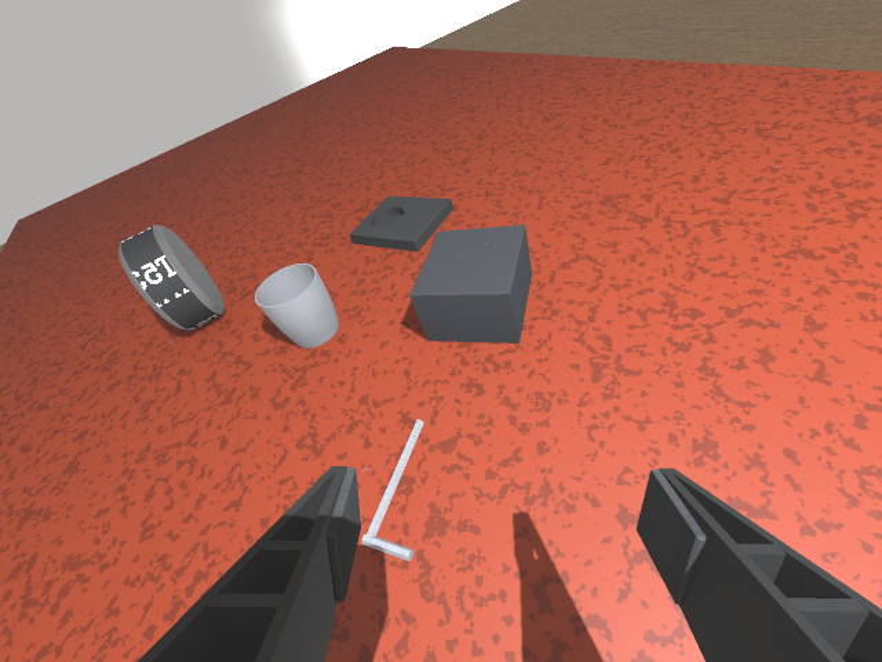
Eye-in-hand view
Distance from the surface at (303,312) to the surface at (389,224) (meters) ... 0.154
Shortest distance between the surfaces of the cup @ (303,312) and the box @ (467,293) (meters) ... 0.073
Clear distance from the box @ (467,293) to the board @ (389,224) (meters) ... 0.054
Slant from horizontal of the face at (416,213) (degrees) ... 0
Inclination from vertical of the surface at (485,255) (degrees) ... 90
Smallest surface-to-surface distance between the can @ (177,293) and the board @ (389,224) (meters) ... 0.128
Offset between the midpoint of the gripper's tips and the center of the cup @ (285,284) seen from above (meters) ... 0.230
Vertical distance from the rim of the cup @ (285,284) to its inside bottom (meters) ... 0.044
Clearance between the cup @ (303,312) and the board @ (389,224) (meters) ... 0.083
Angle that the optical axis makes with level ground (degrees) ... 44
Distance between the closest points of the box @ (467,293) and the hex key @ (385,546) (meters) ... 0.061
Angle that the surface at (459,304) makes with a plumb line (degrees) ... 0
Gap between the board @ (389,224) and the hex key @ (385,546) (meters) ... 0.170
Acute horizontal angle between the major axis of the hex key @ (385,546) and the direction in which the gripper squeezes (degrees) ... 69
